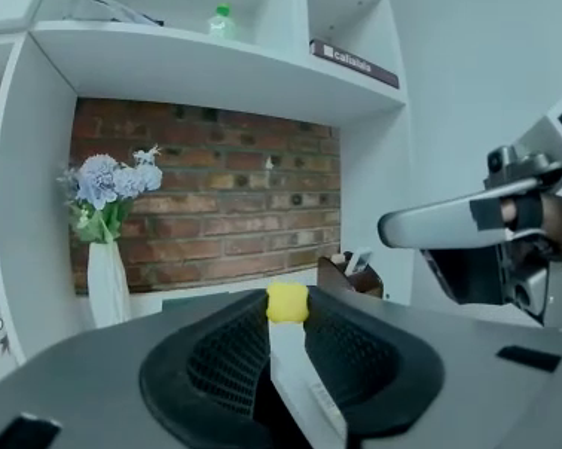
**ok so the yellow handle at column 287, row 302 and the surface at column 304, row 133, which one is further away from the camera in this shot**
The surface at column 304, row 133 is the farther one.

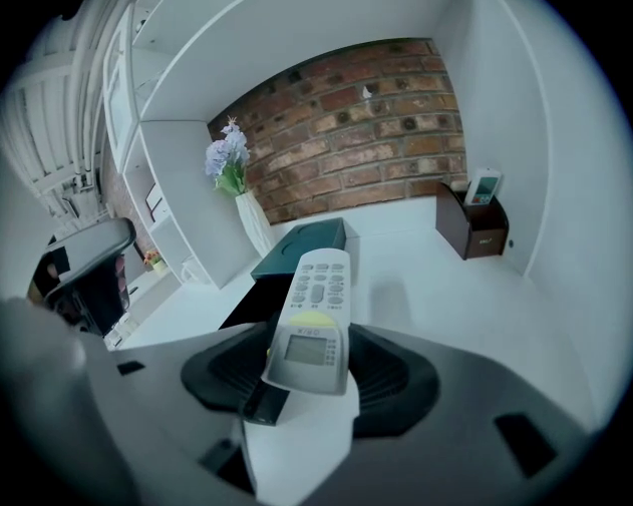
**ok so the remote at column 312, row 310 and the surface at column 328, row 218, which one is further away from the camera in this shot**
The surface at column 328, row 218 is the farther one.

